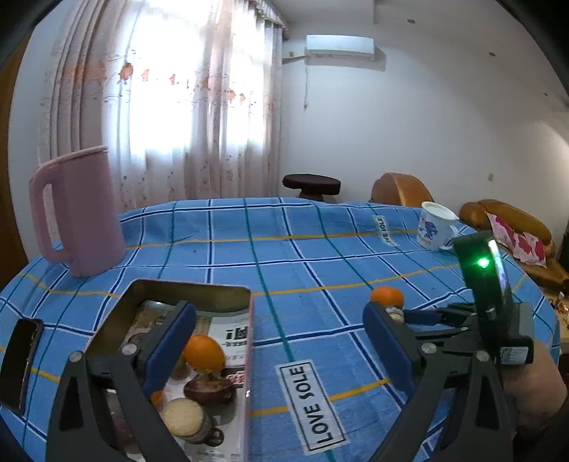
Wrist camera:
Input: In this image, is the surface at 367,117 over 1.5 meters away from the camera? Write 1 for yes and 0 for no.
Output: 1
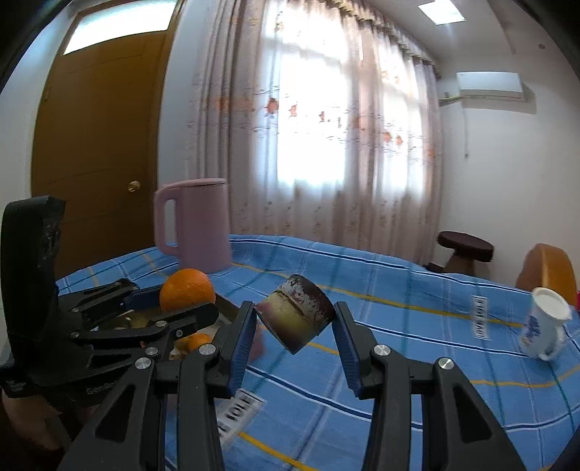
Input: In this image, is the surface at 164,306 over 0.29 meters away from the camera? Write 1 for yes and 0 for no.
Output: 0
